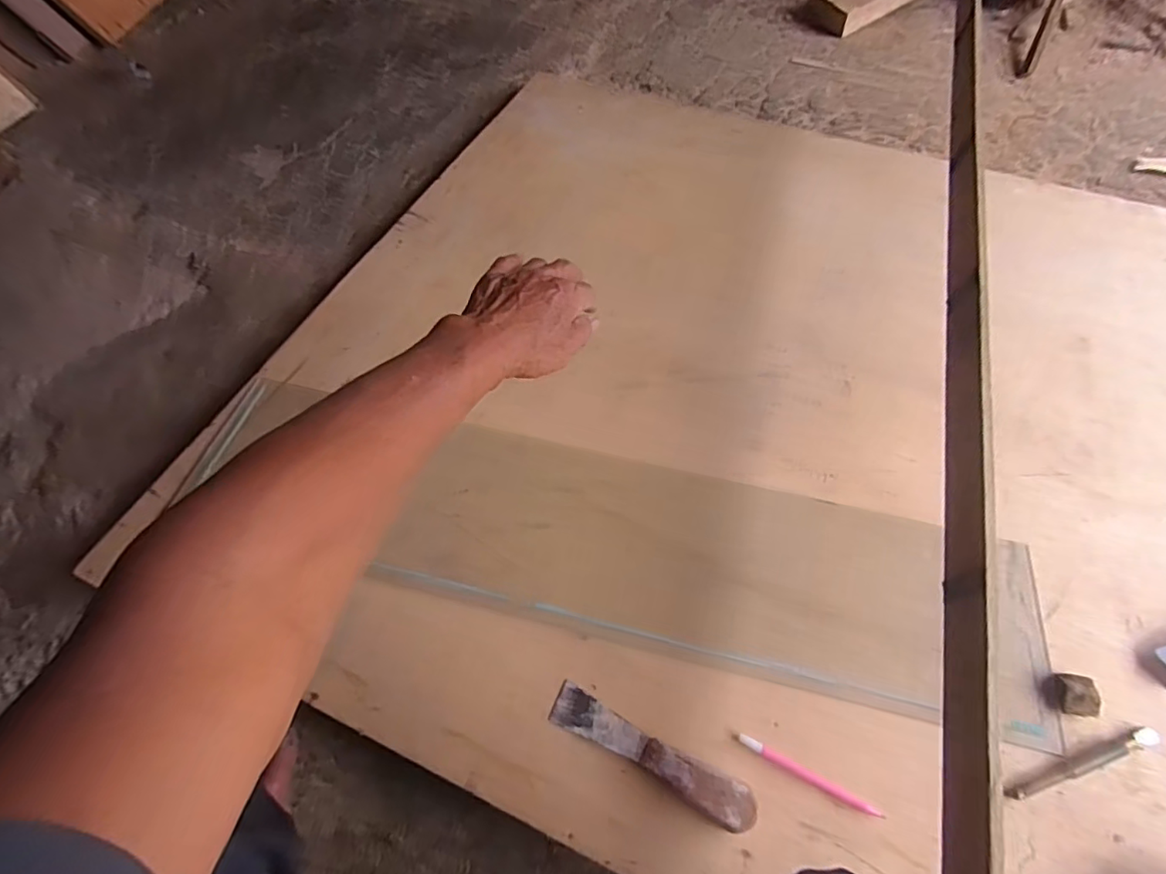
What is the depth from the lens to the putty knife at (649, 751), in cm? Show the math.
Opposite edges: (554, 700), (756, 819)
Real span across the line of sight ≈ 22.0 cm
Span in pixels = √((756 - 554)² + (819 - 700)²) = 234 px
Focal length ≈ 550 px
Distance = focal length × real span / span in pixels = 550 × 22.0 / 234 = 51.7 cm
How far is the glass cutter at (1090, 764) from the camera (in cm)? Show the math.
Opposite edges: (1003, 794), (1155, 731)
Real span across the line of sight ≈ 15.5 cm
Span in pixels = √((1155 - 1003)² + (794 - 731)²) = 165 px
Distance = focal length × real span / span in pixels = 550 × 15.5 / 165 = 51.7 cm
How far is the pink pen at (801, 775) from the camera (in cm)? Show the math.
Opposite edges: (733, 735), (882, 817)
Real span across the line of sight ≈ 16.0 cm
Span in pixels = √((882 - 733)² + (817 - 735)²) = 170 px
Distance = focal length × real span / span in pixels = 550 × 16.0 / 170 = 51.8 cm
